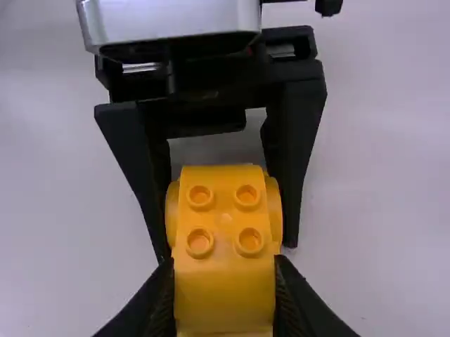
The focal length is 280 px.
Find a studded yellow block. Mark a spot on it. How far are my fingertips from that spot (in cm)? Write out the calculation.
Where the fingertips would meet: pixel (227, 272), depth ≈ 9.5 cm
Studded yellow block: pixel (223, 217), depth ≈ 9.3 cm
Forward = object depth - fingertip depth = 9.3 - 9.5 = -0.2 cm
Right of the fingertips ≈ -0.1 cm
Down from the fingertips ≈ -1.9 cm
Total distance = sqrt(forward^2 + right^2 + down^2) = sqrt((-0.2)^2 + (-0.1)^2 + (-1.9)^2) = 1.9 cm
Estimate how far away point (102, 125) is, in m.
0.11
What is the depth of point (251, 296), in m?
0.08
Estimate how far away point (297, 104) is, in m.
0.11
